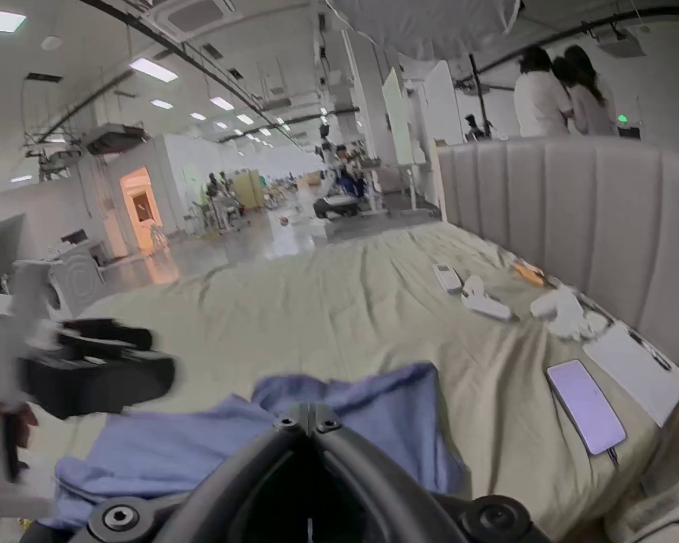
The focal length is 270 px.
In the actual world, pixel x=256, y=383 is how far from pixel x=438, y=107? 3.32 m
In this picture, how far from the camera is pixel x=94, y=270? 2.14 m
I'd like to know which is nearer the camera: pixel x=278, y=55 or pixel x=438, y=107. pixel x=438, y=107
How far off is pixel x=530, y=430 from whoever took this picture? 0.26 m
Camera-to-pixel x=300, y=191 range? 6.88 m
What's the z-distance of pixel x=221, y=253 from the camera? 3.89 m
